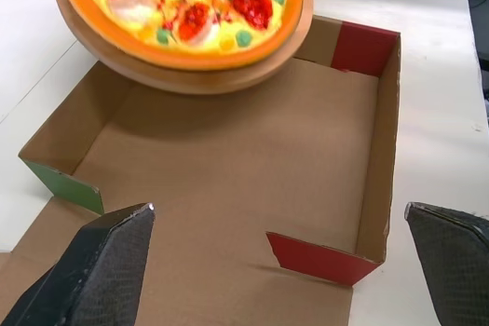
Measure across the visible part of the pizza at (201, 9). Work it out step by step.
Real size ~ 12.6 cm
Opposite edges: (99, 9), (286, 9)
Size in the image = 286 - 99 = 187 px
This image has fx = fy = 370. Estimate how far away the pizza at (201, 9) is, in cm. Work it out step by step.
Depth = focal length * real size / size in the image = 370 * 12.6 / 187 = 24.9 cm
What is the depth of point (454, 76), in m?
0.348
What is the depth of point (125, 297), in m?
0.078
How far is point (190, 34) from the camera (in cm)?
23.6
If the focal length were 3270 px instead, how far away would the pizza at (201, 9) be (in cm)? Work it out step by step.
Depth = focal length * real size / size in the image = 3270 * 12.6 / 187 = 220.3 cm
